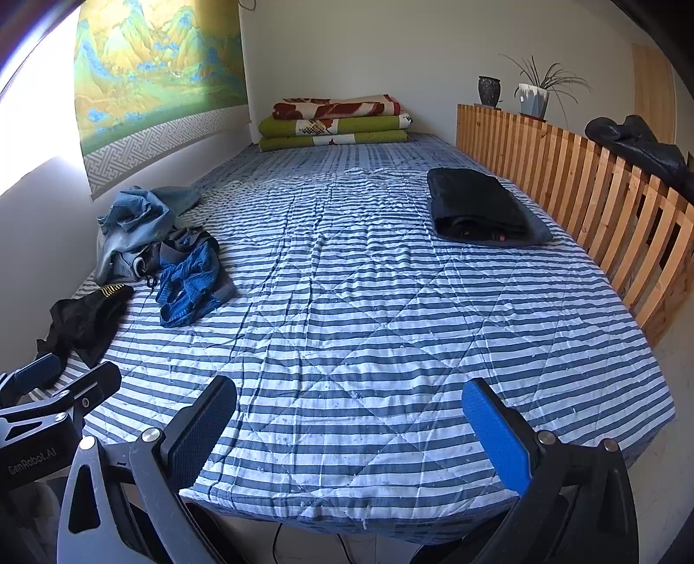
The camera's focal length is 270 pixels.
[request] Where in the image can you see the striped bed?
[reply] <390, 303>
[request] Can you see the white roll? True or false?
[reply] false
